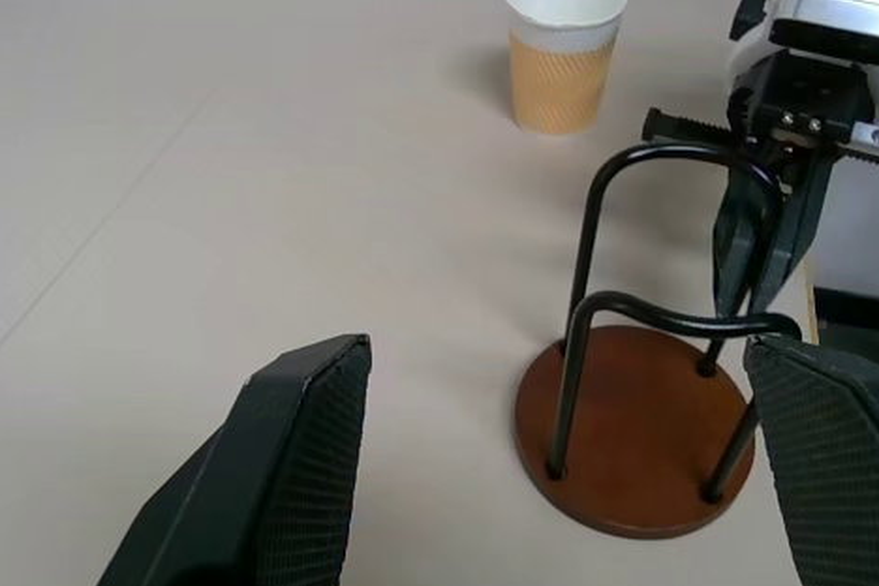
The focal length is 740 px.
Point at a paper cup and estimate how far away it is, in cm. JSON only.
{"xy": [562, 74], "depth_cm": 43.9}
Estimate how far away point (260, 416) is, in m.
0.07
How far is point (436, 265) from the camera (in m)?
0.40
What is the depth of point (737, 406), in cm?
32.9
